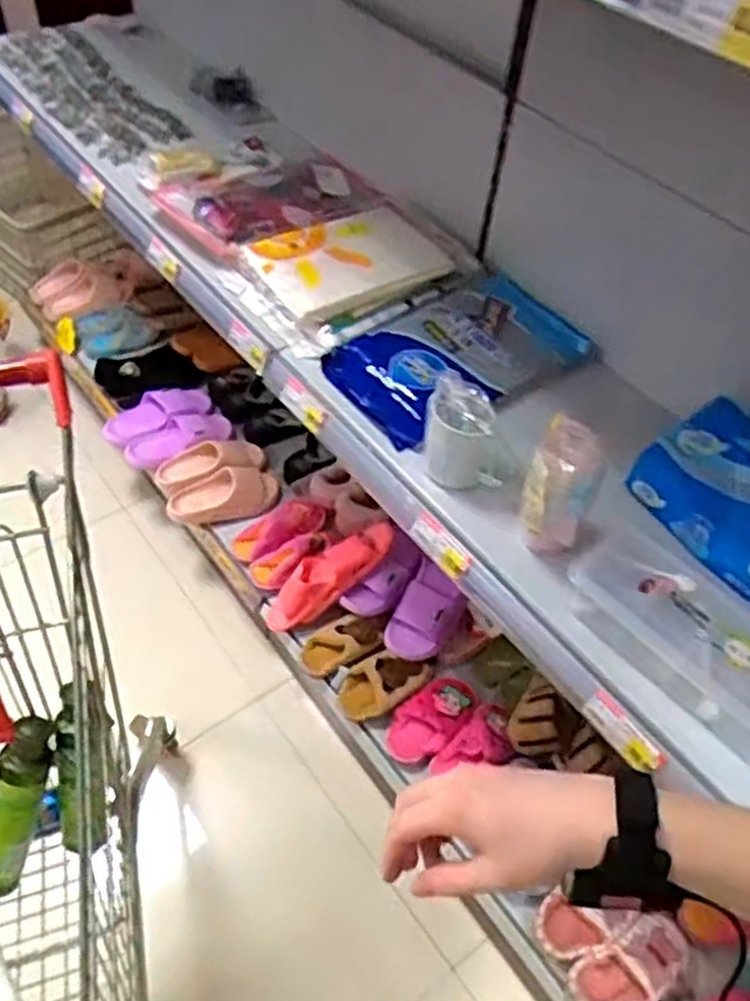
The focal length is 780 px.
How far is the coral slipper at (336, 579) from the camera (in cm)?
143.8
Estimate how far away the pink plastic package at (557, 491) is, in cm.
83.4
